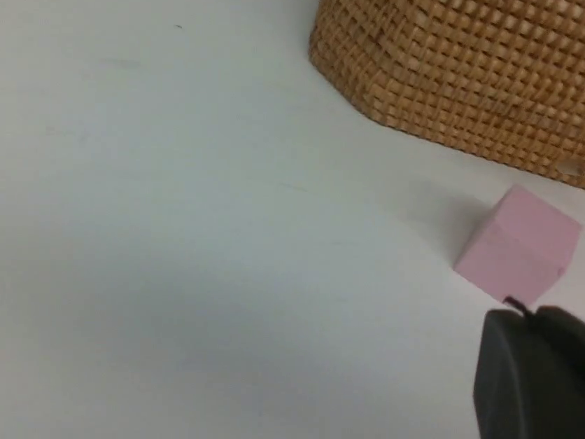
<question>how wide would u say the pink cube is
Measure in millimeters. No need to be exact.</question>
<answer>36 mm</answer>
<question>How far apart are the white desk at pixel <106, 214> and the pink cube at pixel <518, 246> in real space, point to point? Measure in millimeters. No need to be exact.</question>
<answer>162 mm</answer>
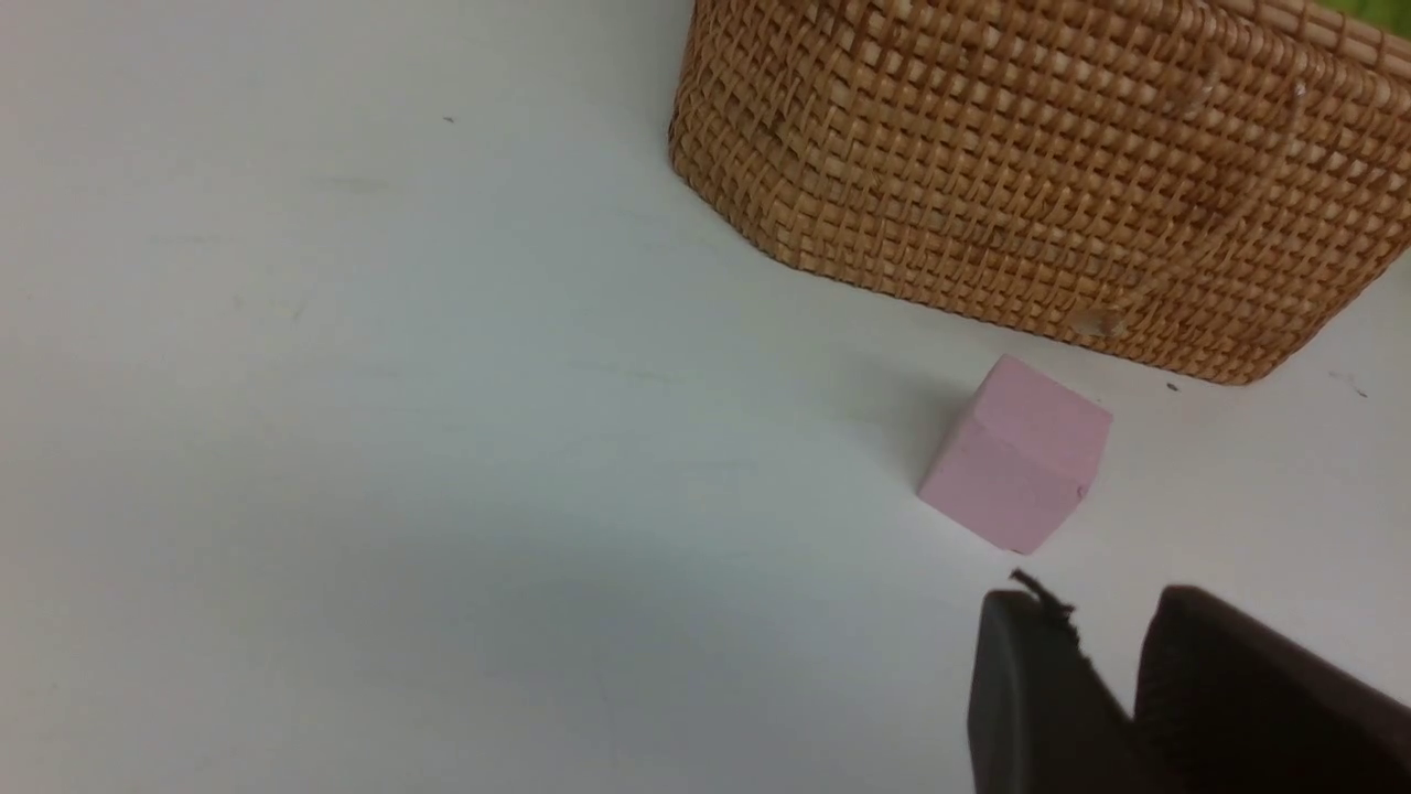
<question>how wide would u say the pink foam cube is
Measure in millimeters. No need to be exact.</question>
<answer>36 mm</answer>
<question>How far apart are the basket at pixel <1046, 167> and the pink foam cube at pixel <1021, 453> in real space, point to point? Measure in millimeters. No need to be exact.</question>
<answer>100 mm</answer>
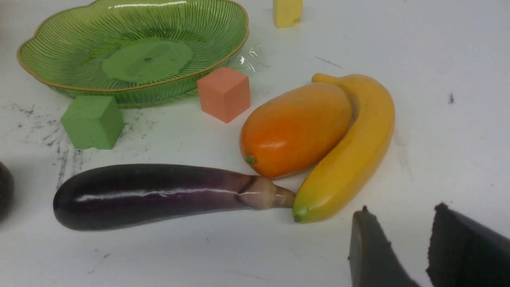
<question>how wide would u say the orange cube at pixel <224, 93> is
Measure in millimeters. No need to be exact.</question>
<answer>54 mm</answer>
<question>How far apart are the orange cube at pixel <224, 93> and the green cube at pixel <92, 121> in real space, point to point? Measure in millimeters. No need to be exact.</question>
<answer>114 mm</answer>
